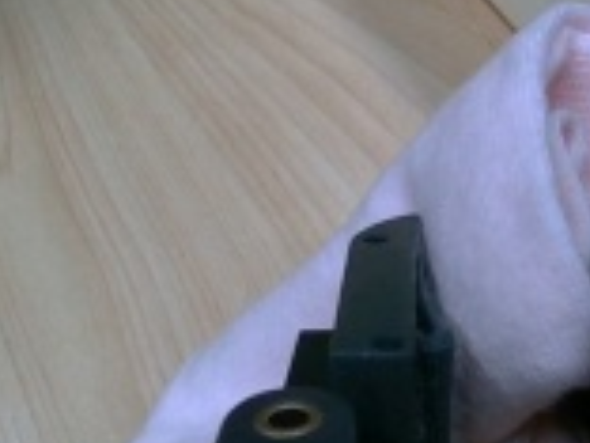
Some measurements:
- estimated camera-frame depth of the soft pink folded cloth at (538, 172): 9 centimeters.
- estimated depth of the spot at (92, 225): 22 centimeters.
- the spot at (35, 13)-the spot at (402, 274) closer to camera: The spot at (402, 274).
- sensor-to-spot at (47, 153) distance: 24 centimeters.
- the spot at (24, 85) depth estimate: 26 centimeters.
